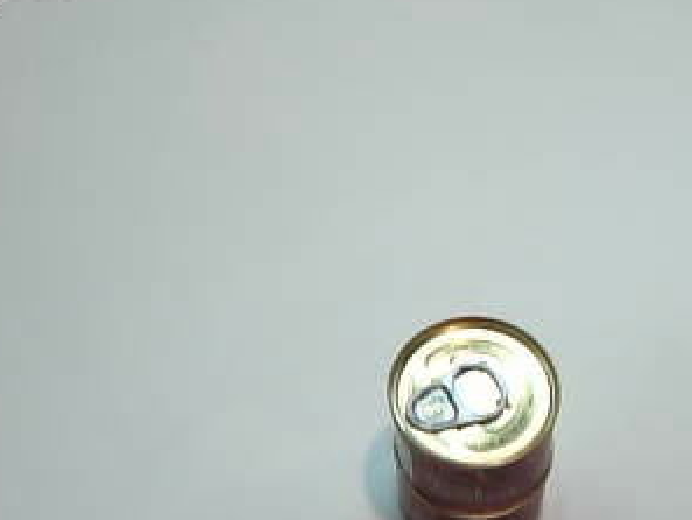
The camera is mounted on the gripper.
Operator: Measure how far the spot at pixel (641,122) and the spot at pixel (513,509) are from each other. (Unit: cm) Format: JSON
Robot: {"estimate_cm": 23.3}
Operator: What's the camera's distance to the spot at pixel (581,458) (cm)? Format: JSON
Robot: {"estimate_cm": 40.0}
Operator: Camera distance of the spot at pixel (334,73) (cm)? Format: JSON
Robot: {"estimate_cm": 54.1}
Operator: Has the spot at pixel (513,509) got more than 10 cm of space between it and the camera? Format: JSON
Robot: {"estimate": true}
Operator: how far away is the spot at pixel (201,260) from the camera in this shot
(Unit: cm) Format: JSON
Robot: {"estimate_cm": 47.1}
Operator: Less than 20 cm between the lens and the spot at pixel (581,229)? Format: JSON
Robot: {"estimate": false}
